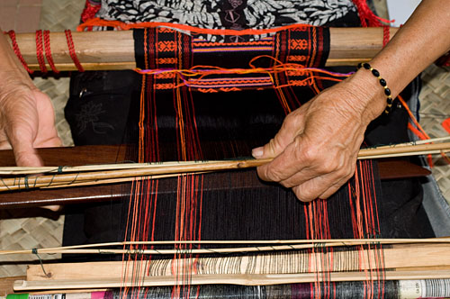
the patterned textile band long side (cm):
25
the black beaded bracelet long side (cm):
6
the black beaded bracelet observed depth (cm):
68
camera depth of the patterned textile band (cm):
83
